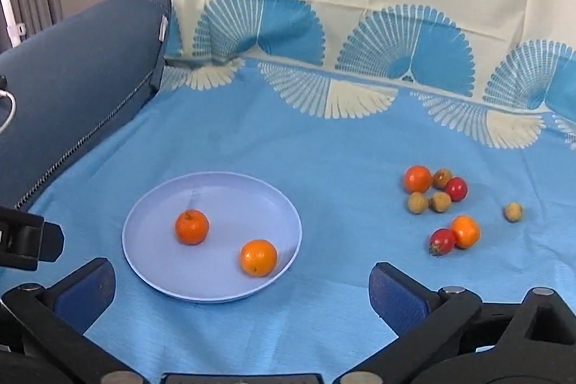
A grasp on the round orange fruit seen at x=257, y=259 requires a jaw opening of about 36 mm.
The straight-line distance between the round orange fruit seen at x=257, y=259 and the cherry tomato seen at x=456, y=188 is 275 mm.
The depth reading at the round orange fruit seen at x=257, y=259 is 380 mm.
